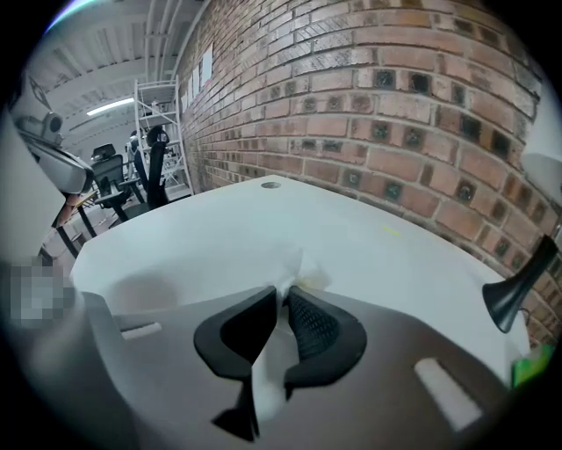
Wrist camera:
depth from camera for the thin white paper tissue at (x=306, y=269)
0.135m.
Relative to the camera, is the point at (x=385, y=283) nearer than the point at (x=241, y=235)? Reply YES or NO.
YES.
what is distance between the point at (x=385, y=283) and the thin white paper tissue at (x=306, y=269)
0.092m.
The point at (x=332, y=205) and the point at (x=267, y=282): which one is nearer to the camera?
The point at (x=267, y=282).
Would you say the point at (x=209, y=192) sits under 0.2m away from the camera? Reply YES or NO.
NO.
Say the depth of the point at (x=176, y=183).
1.949m.
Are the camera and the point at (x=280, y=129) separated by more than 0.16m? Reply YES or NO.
YES.
